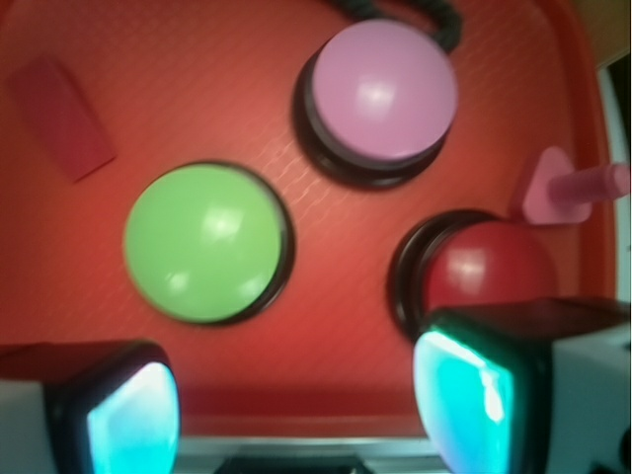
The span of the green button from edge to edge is 70 mm.
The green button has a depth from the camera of 140 mm.
